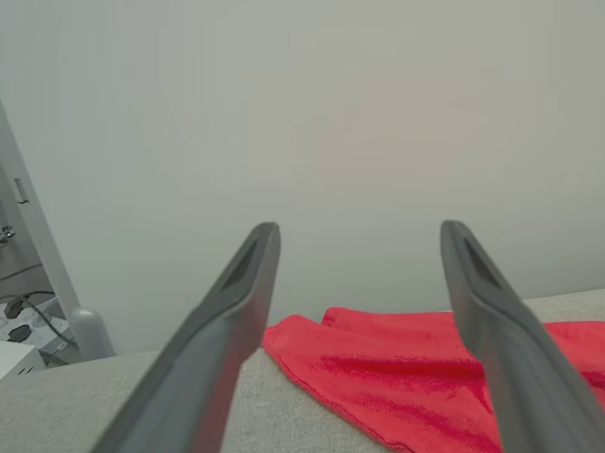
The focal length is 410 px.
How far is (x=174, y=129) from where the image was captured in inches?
18.50

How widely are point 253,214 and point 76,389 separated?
0.26 m

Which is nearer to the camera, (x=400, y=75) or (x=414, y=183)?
(x=400, y=75)

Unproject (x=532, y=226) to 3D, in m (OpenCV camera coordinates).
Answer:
(0.326, 0.000, 0.545)

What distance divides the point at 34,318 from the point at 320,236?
683mm

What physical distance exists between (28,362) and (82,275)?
7.83 inches

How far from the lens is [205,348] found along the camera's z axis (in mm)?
75

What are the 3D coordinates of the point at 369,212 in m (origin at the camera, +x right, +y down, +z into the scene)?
(0.089, -0.019, 0.527)

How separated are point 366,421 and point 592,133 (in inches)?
18.37

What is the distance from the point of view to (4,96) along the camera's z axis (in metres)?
0.45

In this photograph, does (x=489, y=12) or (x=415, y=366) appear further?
(x=489, y=12)

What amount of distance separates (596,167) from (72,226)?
2.247 ft

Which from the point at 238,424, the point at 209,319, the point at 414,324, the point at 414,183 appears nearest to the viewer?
the point at 209,319

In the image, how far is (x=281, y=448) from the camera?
0.27 metres

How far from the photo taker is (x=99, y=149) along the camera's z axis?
48.0 centimetres

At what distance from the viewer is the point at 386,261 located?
564 millimetres

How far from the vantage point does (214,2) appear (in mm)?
407

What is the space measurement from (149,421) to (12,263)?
132.2cm

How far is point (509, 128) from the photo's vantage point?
47.6cm

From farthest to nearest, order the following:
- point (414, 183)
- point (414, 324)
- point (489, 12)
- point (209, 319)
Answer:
point (414, 183), point (489, 12), point (414, 324), point (209, 319)

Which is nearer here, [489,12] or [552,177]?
[489,12]

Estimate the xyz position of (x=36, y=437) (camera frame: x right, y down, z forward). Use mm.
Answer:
(-182, 145, 295)

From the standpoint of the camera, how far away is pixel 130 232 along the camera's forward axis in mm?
531
